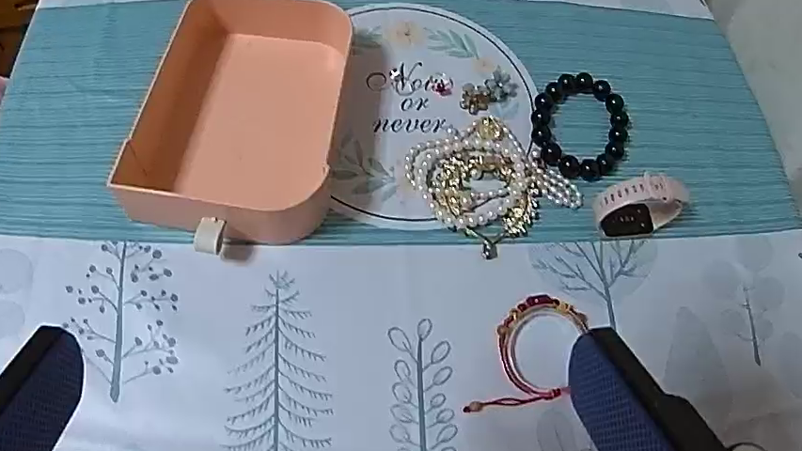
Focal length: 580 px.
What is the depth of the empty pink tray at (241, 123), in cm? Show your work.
True span ≈ 13.7 cm
Edges: (143, 101), (338, 129)
Span in pixels = √((338 - 143)² + (129 - 101)²) = 197 px
Depth = focal length · true span / span in pixels = 580 · 13.7 / 197 = 40.3 cm
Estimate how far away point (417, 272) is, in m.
0.36
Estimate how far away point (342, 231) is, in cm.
37.2
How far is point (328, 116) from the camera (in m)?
0.41
